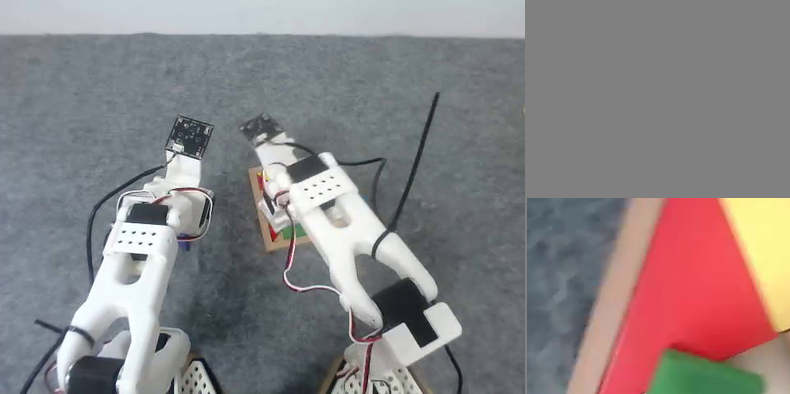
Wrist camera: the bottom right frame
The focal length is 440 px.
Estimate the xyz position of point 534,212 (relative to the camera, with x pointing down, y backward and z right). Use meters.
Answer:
(-0.028, -0.153, -0.041)

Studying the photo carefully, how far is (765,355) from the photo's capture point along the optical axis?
157mm

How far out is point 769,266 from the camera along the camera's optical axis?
0.148 meters

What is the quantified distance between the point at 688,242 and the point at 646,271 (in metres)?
0.017

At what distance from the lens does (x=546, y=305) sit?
0.159m

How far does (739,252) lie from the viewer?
14.9cm

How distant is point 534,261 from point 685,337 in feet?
0.191

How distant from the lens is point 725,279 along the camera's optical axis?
0.151 m

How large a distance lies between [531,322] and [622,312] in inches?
1.31

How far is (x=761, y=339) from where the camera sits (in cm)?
15.4

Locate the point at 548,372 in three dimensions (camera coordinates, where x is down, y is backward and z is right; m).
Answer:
(0.028, -0.163, -0.041)

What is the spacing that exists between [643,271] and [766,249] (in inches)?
1.62

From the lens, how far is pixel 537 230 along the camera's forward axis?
0.154m

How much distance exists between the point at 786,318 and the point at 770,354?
1.5 centimetres

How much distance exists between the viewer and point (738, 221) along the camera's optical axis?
5.77 inches

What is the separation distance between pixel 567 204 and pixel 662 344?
0.187 feet

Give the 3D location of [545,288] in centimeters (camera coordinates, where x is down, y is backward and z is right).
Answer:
(-0.3, -15.8, -3.9)

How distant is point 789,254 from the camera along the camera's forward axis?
147 mm
